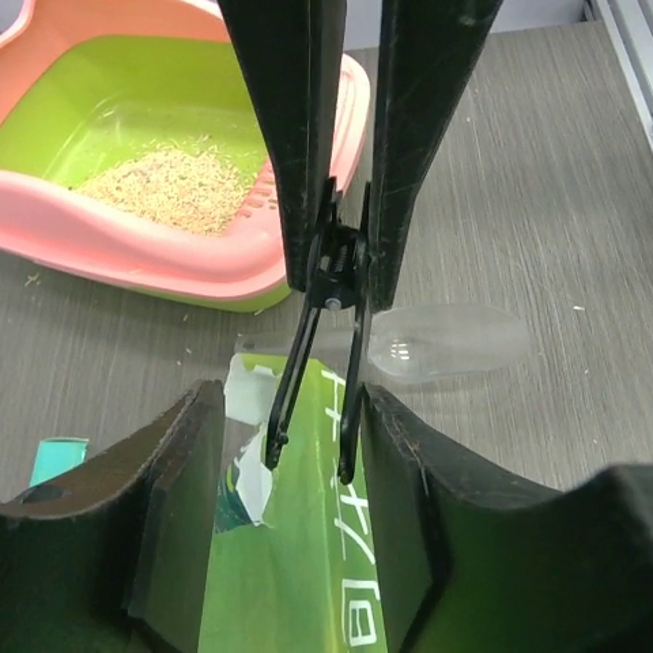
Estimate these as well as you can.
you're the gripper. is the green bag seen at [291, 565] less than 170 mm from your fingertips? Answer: yes
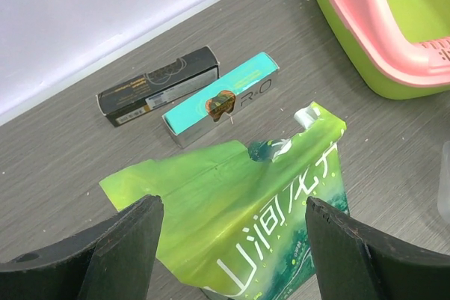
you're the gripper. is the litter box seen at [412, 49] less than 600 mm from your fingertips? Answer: yes
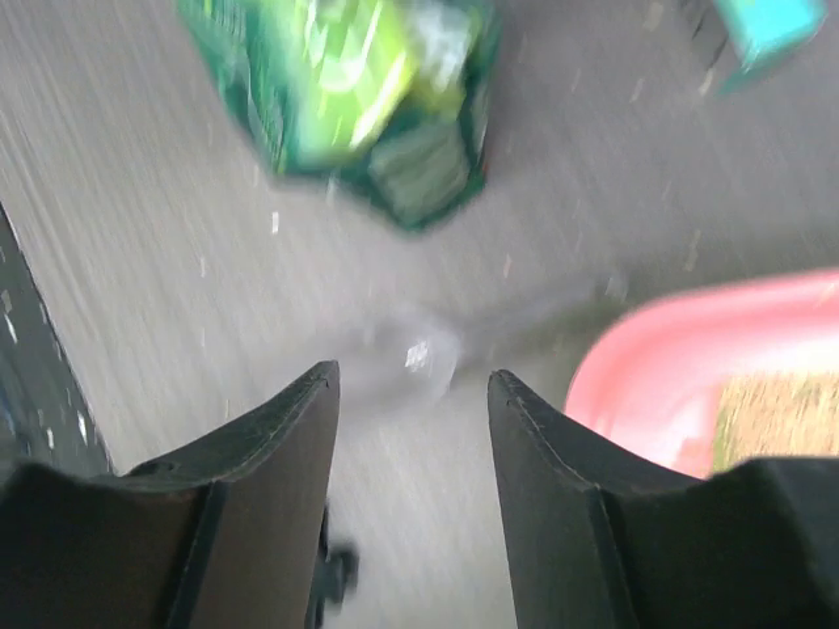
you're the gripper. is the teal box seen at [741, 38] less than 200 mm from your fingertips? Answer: no
